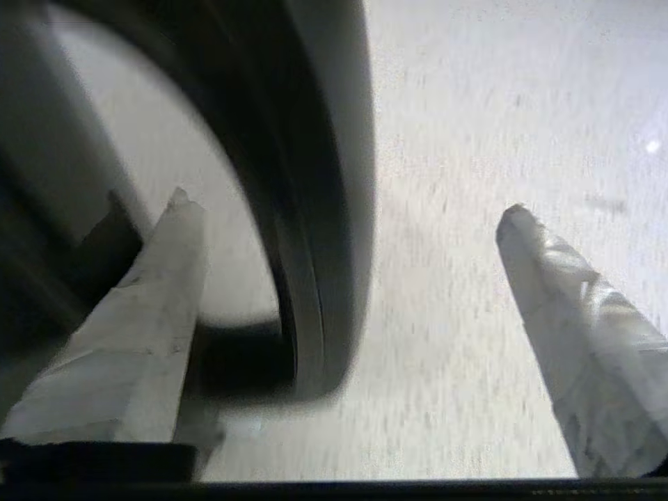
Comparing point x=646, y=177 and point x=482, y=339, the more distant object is point x=646, y=177.
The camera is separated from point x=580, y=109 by 0.328 m.
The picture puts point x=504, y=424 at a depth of 0.201 m.
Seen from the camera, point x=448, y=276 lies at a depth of 0.242 m.
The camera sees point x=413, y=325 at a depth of 0.225 m.
